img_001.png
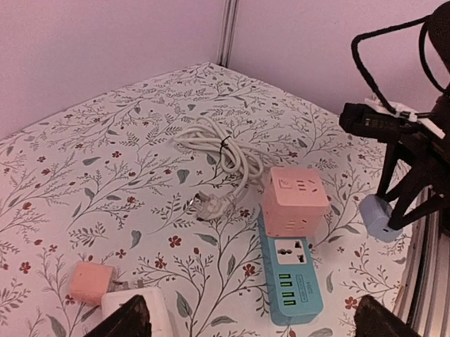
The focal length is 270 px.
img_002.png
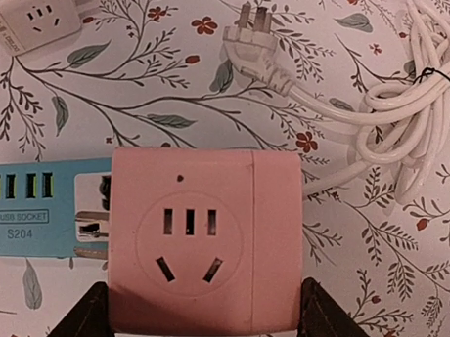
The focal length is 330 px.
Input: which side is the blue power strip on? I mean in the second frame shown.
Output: left
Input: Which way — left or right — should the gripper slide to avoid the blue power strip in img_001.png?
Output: left
